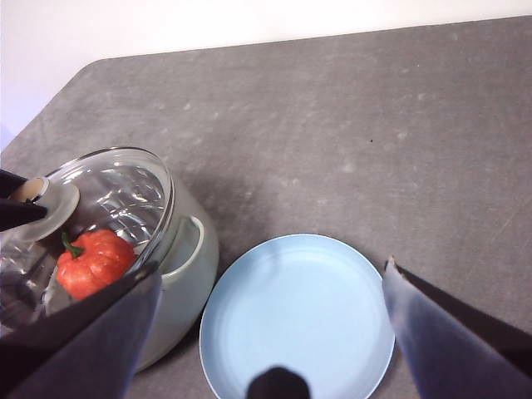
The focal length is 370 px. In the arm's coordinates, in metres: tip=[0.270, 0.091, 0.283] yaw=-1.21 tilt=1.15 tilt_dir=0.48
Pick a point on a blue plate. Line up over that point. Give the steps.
Blue plate: at (298, 307)
Where the gripper would land: below the image
Offset right in the image ≈ -0.035 m
Offset up in the image ≈ 0.121 m
Image right, in the arm's axes = (cos(yaw), sin(yaw)) = (cos(-1.21), sin(-1.21)) = (0.353, -0.936)
Image up, in the arm's axes = (-sin(yaw), cos(yaw)) = (0.936, 0.353)
Move = offset right · image right + offset up · image up = -0.035 · (0.353, -0.936) + 0.121 · (0.936, 0.353) = (0.101, 0.075) m
New position = tip + move = (0.270, 0.091) + (0.101, 0.075) = (0.371, 0.166) m
Length of the move = √(0.101² + 0.075²) = 0.126 m
Lined up already (within 0.02 m)? 0.126 ≥ 0.02, so no
